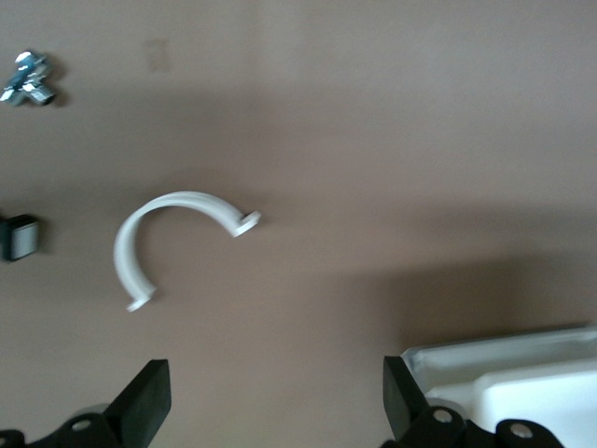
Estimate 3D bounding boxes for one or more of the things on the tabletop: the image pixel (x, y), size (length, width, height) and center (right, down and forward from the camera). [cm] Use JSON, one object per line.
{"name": "white curved plastic piece", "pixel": [141, 290], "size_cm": [20.2, 9.3, 1.9], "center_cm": [-15.2, 1.6, 42.9]}

